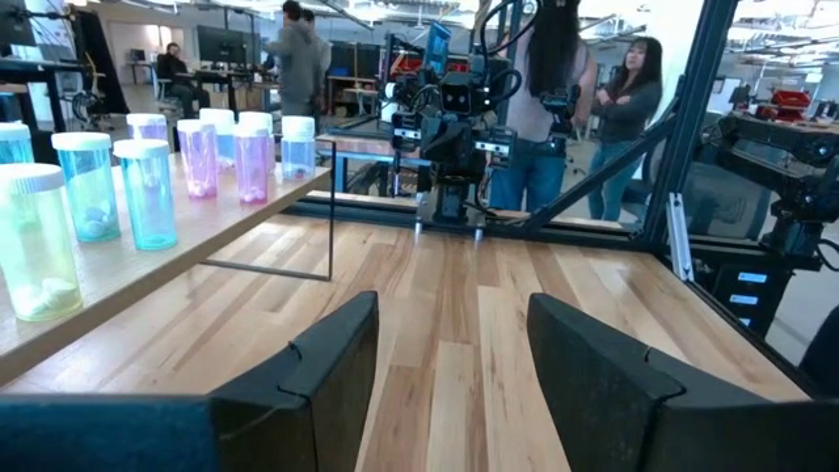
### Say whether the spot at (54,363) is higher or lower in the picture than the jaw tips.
lower

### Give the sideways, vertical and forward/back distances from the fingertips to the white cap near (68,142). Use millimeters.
left by 208 millimeters, up by 26 millimeters, forward by 142 millimeters

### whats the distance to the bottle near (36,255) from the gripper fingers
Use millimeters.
about 179 millimeters

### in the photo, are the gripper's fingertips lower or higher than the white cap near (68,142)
lower

